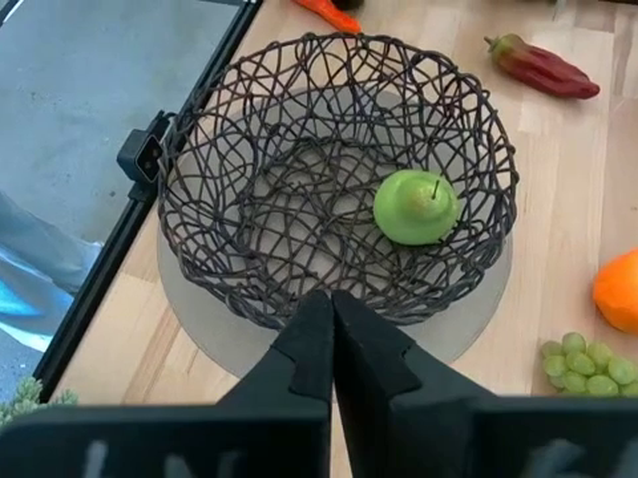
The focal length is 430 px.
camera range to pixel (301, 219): 467 millimeters.
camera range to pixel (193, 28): 1874 millimeters.
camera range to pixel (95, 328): 431 millimeters.
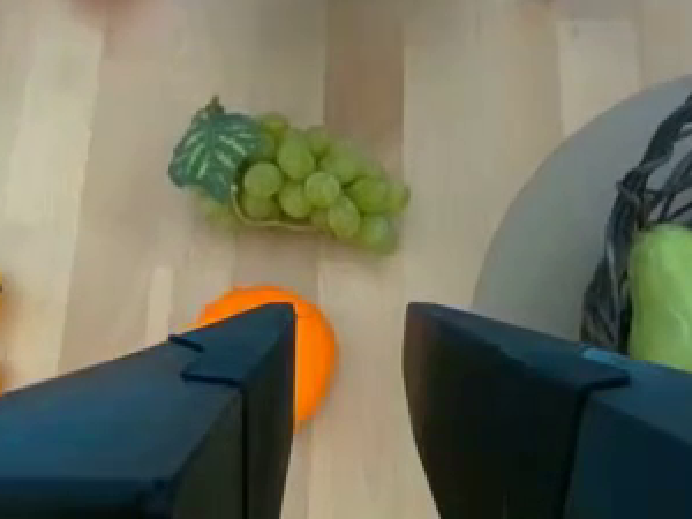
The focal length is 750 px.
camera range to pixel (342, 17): 462 millimeters.
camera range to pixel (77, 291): 419 millimeters.
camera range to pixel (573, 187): 433 millimeters.
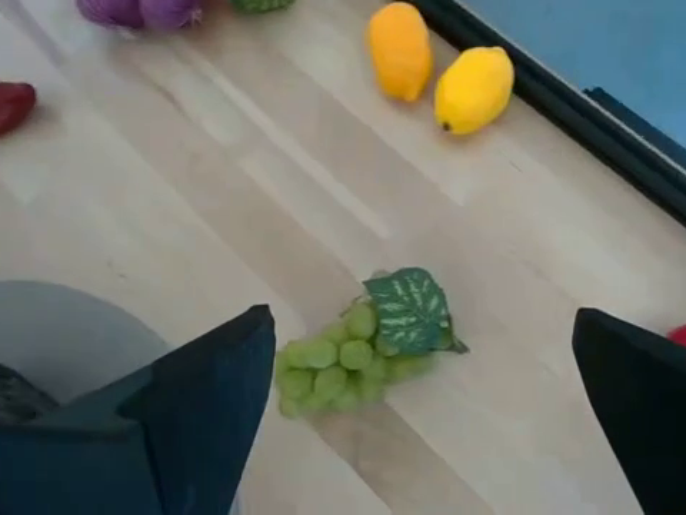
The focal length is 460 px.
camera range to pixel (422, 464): 306 millimeters.
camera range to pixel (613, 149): 330 millimeters.
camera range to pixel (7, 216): 387 millimeters.
